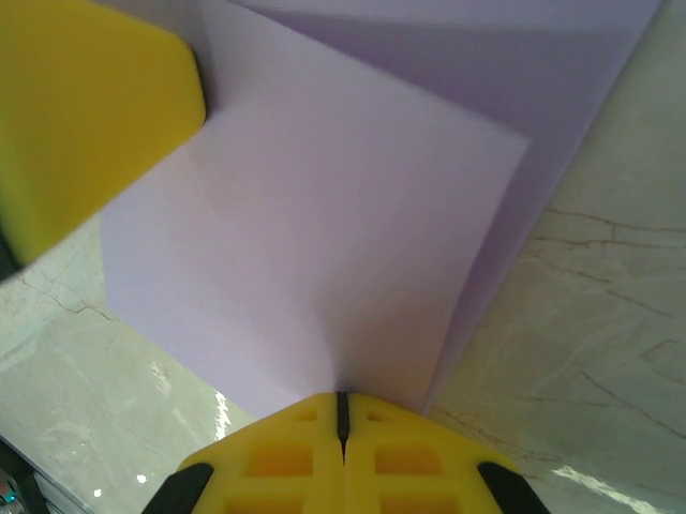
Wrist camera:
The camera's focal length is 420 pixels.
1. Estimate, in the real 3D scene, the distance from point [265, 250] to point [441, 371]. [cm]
about 4.2 centimetres
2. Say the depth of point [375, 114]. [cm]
about 6.5 centimetres
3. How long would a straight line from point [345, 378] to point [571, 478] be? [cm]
about 4.5 centimetres
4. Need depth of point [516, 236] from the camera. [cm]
about 6.1 centimetres
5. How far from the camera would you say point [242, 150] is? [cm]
about 8.1 centimetres
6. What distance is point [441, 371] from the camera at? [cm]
about 7.7 centimetres
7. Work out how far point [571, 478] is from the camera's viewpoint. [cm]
about 7.2 centimetres
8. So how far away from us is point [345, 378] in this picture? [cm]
about 9.0 centimetres
